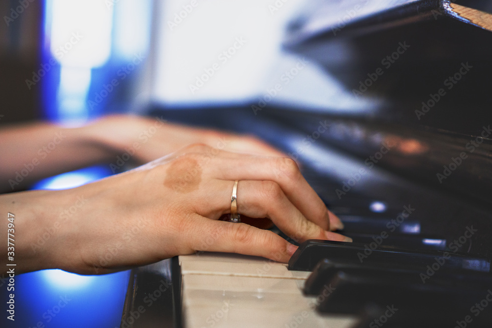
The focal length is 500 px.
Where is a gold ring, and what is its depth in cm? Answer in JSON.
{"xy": [234, 205], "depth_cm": 23.0}
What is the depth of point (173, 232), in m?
0.221
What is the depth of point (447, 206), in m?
0.239
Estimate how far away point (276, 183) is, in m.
0.230
